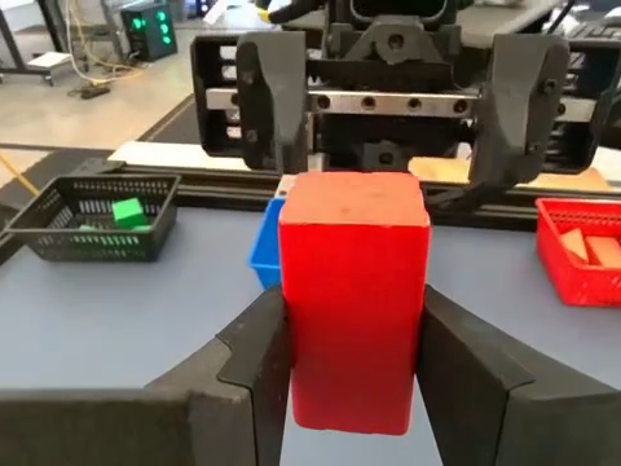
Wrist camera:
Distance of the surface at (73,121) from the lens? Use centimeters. 309.6 cm
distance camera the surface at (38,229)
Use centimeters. 42.1 cm
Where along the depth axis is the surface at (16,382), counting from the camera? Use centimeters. 33.8 cm
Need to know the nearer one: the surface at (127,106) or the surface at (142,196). The surface at (142,196)
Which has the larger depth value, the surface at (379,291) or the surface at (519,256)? The surface at (519,256)
